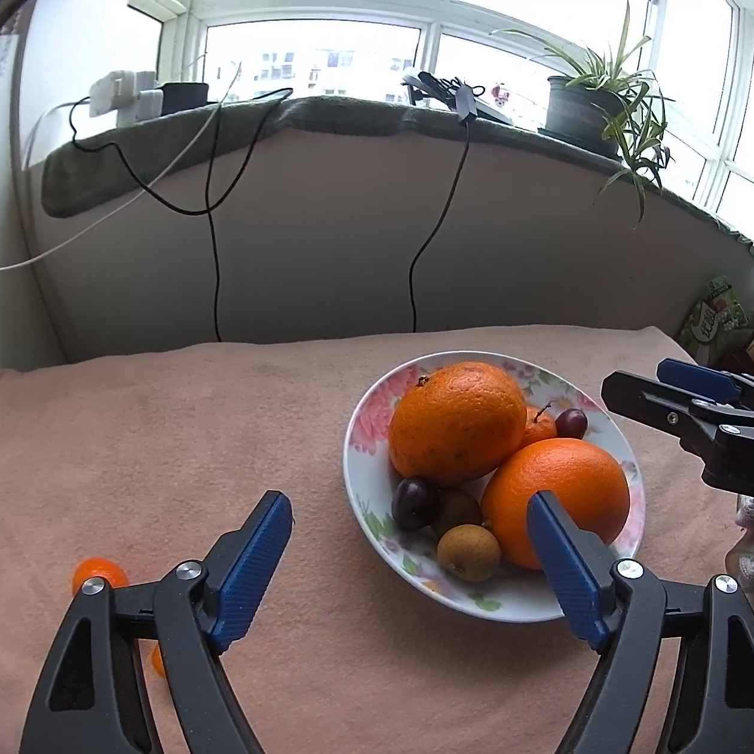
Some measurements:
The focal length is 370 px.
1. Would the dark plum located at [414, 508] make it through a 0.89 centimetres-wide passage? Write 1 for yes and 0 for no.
0
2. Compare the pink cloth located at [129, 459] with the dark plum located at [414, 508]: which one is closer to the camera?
the dark plum
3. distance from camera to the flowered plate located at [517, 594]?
roughly 5.7 inches
